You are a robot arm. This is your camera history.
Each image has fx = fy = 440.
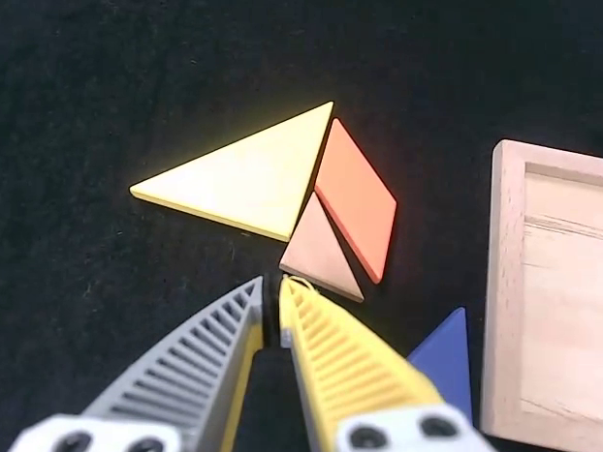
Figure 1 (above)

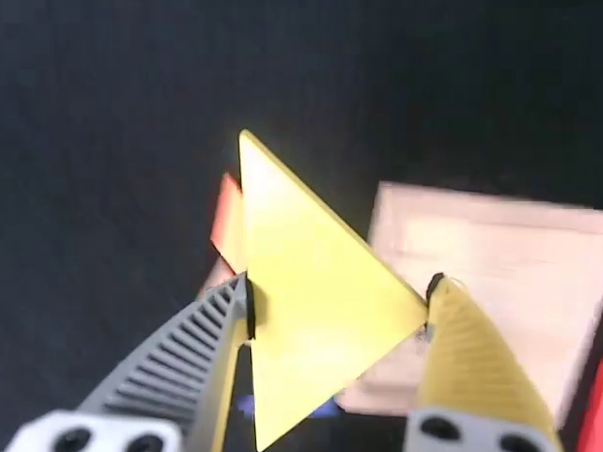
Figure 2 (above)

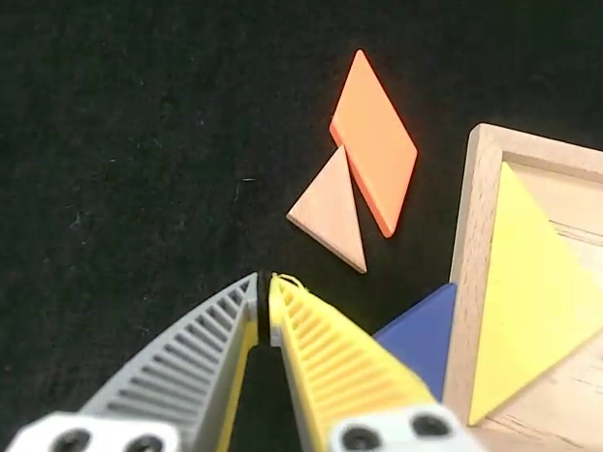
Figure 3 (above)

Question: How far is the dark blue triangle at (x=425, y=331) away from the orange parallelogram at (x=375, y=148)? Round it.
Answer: Looks like 0.07 m.

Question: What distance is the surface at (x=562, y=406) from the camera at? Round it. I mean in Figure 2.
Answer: Depth: 0.24 m.

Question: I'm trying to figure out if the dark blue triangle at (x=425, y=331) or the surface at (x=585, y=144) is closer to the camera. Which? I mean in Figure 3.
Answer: The dark blue triangle at (x=425, y=331), it seems.

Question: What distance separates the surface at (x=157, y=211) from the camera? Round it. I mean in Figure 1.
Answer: It's 0.18 m away.

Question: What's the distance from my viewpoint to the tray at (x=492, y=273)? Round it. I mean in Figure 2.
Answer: Estimated at 0.22 m.

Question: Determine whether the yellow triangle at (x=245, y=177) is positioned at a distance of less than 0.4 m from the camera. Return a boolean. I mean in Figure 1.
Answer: True

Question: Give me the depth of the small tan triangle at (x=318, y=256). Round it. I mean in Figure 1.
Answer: 0.17 m or so.

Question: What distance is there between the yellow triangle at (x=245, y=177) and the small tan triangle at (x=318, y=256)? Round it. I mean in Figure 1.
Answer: That's roughly 0.05 m.

